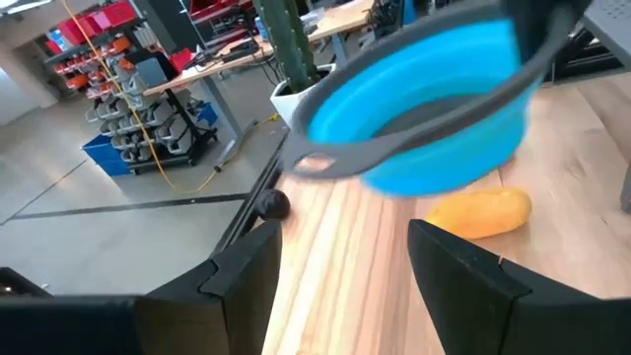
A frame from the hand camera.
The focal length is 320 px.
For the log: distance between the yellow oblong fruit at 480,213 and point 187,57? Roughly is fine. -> 2691 millimeters.
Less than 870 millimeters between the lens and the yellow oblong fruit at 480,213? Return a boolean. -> True
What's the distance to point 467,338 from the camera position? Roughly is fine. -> 73 millimeters.
